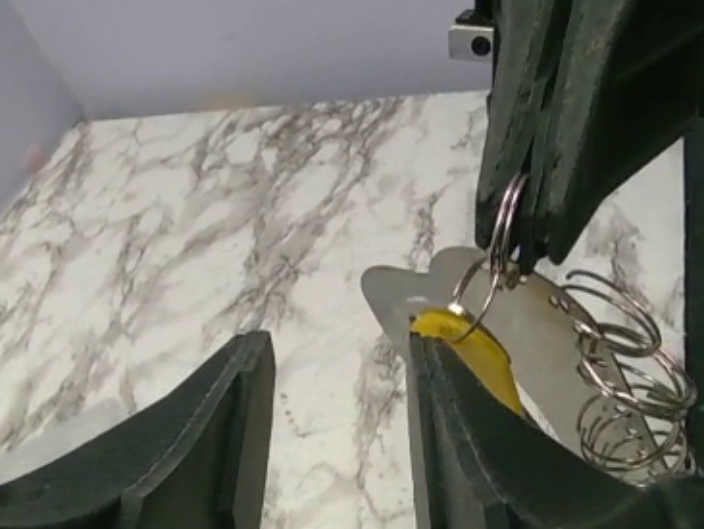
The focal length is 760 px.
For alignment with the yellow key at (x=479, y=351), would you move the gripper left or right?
right
